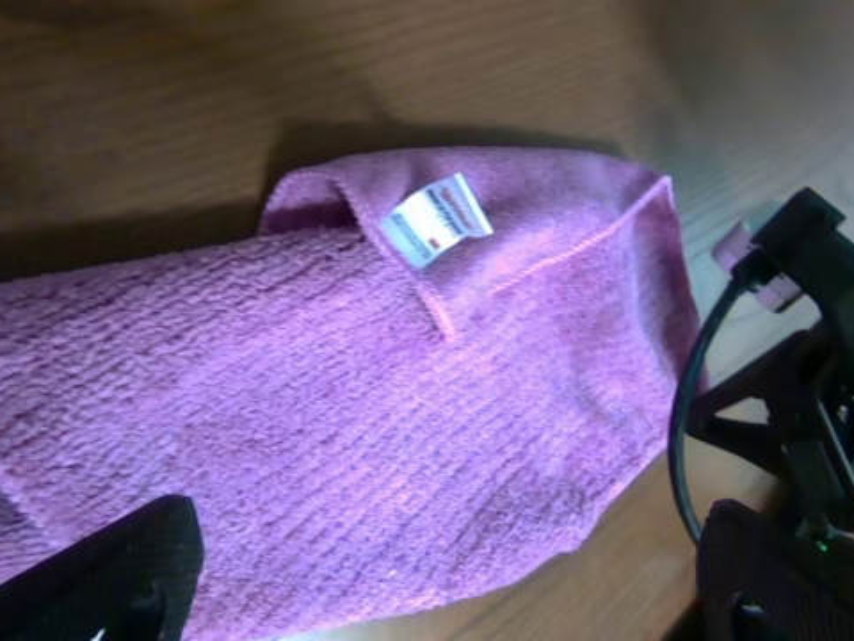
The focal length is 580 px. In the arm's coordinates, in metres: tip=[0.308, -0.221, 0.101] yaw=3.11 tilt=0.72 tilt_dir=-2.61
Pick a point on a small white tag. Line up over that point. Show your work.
Small white tag: at (442, 216)
Going straight down, the gripper lands at: (255, 411)
Error right in the image ~ 0.054 m
Error up in the image ~ 0.058 m
Image right, in the arm's axes = (cos(yaw), sin(yaw)) = (cos(3.11), sin(3.11)) = (-1.000, 0.032)
Image up, in the arm's axes = (-sin(yaw), cos(yaw)) = (-0.032, -1.000)
Move = error right * image right + error up * image up = 0.054 * (-1.000, 0.032) + 0.058 * (-0.032, -1.000) = (-0.056, -0.056) m
New position = tip + move = (0.308, -0.221) + (-0.056, -0.056) = (0.252, -0.277) m
Distance to move = sqrt((-0.056)**2 + (-0.056)**2) = 0.079 m
Lined up before moving (within 0.02 m)? 0.079 >= 0.02, so no
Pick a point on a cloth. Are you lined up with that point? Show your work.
Cloth: at (397, 417)
Going straight down, the gripper lands at: (255, 411)
Error right in the image ~ 0.051 m
Error up in the image ~ -0.010 m
Image right, in the arm's axes = (cos(yaw), sin(yaw)) = (cos(3.11), sin(3.11)) = (-1.000, 0.032)
Image up, in the arm's axes = (-sin(yaw), cos(yaw)) = (-0.032, -1.000)
Move = error right * image right + error up * image up = 0.051 * (-1.000, 0.032) + (-0.010) * (-0.032, -1.000) = (-0.051, 0.012) m
New position = tip + move = (0.308, -0.221) + (-0.051, 0.012) = (0.257, -0.209) m
Distance to move = sqrt((-0.051)**2 + 0.012**2) = 0.052 m
Lined up (within 0.02 m)? 0.052 >= 0.02, so no
